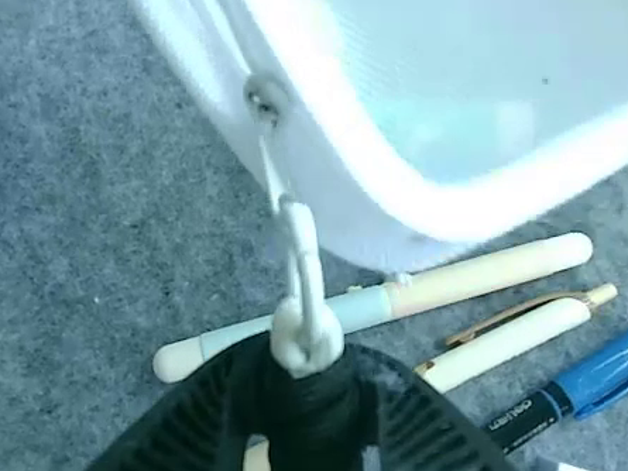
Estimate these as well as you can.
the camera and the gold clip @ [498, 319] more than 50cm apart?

No.

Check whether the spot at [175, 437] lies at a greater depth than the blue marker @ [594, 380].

No.

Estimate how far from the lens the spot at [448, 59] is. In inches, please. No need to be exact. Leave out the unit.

8

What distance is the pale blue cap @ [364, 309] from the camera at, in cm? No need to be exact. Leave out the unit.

19

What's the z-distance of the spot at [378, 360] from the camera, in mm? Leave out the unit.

117

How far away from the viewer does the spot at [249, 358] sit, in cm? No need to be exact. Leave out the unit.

12

